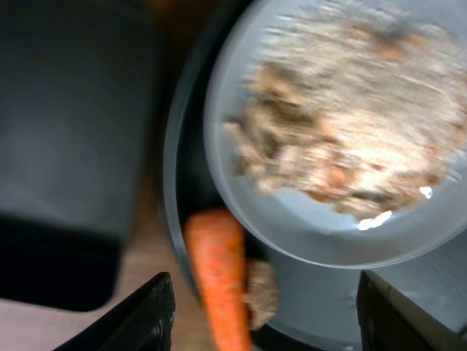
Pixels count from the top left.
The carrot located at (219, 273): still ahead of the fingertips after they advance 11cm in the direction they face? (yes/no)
No.

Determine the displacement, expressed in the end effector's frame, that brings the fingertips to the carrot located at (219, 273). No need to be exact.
Left 3cm; down 7cm; forward 8cm.

